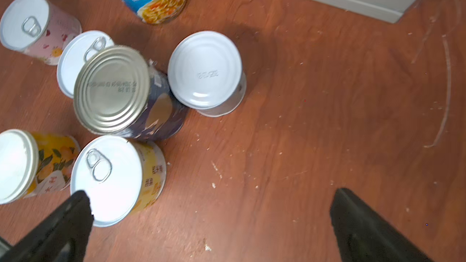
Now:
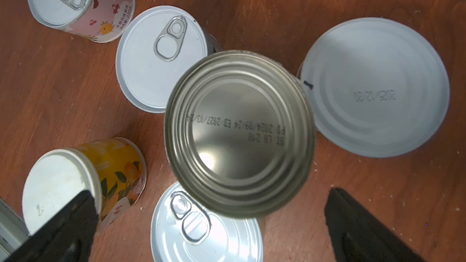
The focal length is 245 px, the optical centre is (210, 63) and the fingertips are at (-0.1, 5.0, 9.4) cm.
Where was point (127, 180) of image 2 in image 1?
[62, 157]
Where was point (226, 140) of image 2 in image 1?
[106, 93]
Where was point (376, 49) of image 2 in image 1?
[206, 48]
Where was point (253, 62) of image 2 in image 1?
[122, 51]
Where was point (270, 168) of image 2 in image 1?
[128, 104]
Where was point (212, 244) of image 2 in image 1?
[112, 179]
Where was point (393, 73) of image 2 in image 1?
[216, 61]
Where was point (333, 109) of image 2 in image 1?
[186, 84]
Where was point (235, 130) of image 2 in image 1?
[111, 87]
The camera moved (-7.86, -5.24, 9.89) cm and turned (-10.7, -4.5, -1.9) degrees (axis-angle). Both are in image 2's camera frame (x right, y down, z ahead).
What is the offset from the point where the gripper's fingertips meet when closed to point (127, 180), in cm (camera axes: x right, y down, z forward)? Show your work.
In image 1: (62, 157)
Lens distortion: small
Without the rotation = (62, 157) rotated by (10.7, 4.5, 1.9) degrees = (91, 101)
Parallax in y = 101 - 180 = -79 px
Pixels from centre = 101 - 63 = 38 px
Depth = (focal length * move down - pixels from centre * move ahead) / parallax = (245 * (-5.24) - 38 * 9.89) / (-79) = (-1283.8 - 375.82) / (-79) = -1659.62 / (-79) = 21.0 cm
Right of the camera ≈ -7.1 cm
Down from the camera ≈ 9.4 cm
From the fingertips = (right, down, depth) - fingertips = (-7.1, 9.4, 21.0) - (-0.1, 5.0, 9.4) = (-7.0, 4.4, 11.6) cm
Would closing now pinch that exact spot? no
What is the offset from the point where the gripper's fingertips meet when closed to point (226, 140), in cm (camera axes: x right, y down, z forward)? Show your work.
In image 1: (106, 93)
Lens distortion: small
Without the rotation = (106, 93) rotated by (10.7, 4.5, 1.9) degrees = (128, 44)
Parallax in x = 128 - 226 = -98 px
Pixels from centre = 128 - 210 = -82 px
Depth = (focal length * move right - pixels from centre * move ahead) / parallax = (245 * (-7.86) - (-82) * 9.89) / (-98) = (-1925.7 - (-810.98)) / (-98) = -1114.72 / (-98) = 11.4 cm
Right of the camera ≈ 0.8 cm
Down from the camera ≈ 3.3 cm
From the fingertips = (right, down, depth) - fingertips = (0.8, 3.3, 11.4) - (-0.1, 5.0, 9.4) = (0.9, -1.7, 2.0) cm
Would closing now pinch that exact spot? no
